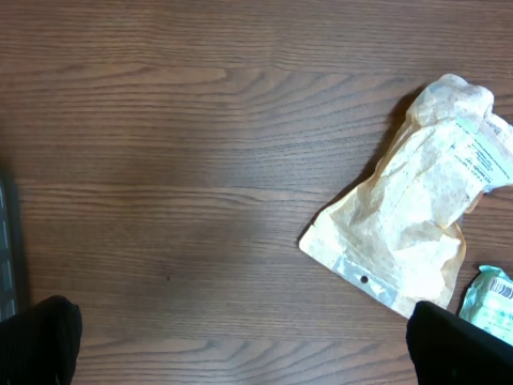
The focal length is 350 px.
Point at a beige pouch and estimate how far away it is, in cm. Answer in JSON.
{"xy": [385, 239], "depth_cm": 33.1}
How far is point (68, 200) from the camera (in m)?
0.36
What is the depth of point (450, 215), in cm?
32.6
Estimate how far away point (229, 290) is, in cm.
36.5
